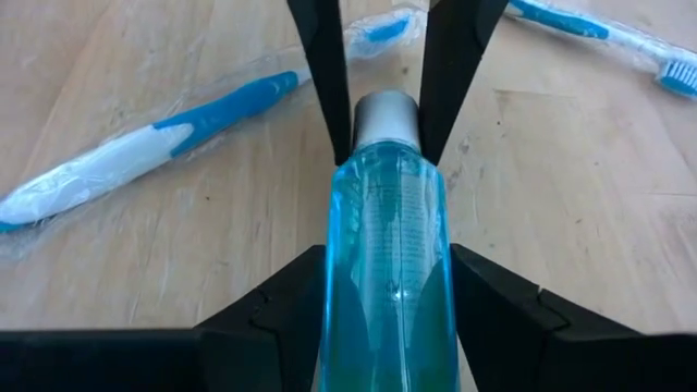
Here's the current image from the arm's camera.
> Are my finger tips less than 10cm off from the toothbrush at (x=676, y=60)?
No
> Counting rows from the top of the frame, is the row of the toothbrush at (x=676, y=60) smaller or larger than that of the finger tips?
Smaller
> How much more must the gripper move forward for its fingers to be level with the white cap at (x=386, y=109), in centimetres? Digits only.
1.7
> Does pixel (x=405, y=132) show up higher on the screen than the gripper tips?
Yes
